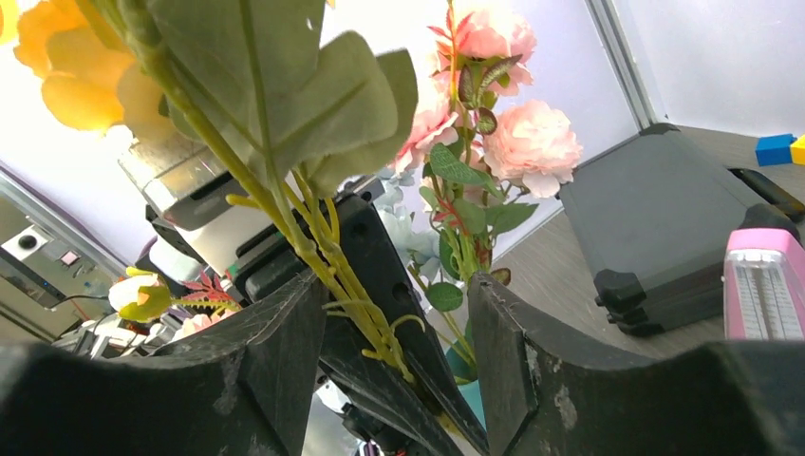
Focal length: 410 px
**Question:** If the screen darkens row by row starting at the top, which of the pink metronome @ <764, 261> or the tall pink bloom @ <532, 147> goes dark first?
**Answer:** the tall pink bloom

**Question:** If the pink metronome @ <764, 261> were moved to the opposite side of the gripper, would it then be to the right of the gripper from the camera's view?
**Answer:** no

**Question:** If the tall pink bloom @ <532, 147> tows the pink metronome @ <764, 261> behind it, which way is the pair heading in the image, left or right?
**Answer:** left

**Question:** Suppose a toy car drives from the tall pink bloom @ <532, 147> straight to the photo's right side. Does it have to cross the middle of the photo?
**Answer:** no

